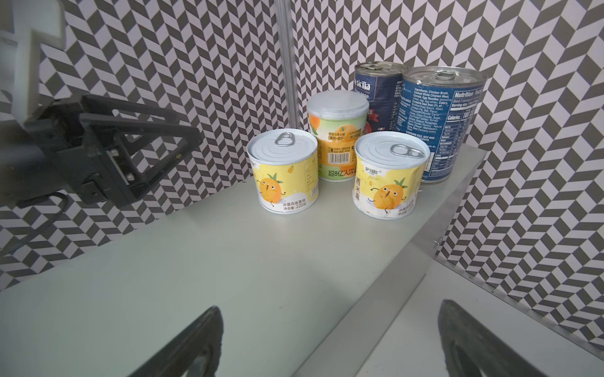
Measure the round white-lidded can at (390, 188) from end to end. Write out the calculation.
Actual size ≈ 9.5 cm
Endpoints: (389, 219), (393, 131)
Size in pixels = √((393 − 389)² + (219 − 131)²) = 88 px
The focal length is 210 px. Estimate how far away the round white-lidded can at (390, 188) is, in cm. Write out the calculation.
Distance from the camera = focal length × actual size / size in pixels = 210 × 9.5 / 88 = 22.7 cm
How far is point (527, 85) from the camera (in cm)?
35.9
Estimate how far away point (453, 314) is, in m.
0.081
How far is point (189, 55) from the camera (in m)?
0.512
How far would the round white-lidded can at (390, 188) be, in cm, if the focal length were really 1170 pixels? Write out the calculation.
Distance from the camera = focal length × actual size / size in pixels = 1170 × 9.5 / 88 = 126.3 cm
